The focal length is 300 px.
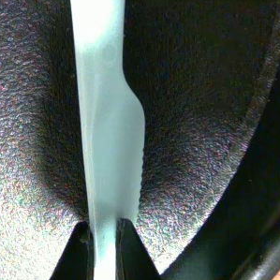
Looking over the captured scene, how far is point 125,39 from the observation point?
85mm

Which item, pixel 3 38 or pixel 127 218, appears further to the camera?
pixel 127 218

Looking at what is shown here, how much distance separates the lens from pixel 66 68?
0.281ft

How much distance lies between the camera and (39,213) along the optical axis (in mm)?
99

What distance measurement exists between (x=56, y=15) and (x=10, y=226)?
0.228ft

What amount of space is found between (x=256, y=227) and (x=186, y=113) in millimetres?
46

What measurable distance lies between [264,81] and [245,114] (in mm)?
11

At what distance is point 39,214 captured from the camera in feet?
0.326

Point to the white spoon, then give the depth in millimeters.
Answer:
[108,127], 92 millimeters

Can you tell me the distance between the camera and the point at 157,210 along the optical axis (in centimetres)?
10.1

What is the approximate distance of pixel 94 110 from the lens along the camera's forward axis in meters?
0.090

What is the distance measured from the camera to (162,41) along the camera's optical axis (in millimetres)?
87

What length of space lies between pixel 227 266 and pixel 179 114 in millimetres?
55

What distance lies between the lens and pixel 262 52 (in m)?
0.091

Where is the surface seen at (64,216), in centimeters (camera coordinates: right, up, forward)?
(-2.6, -2.6, 10.0)

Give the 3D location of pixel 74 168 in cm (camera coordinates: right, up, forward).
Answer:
(-2.1, -0.9, 9.5)
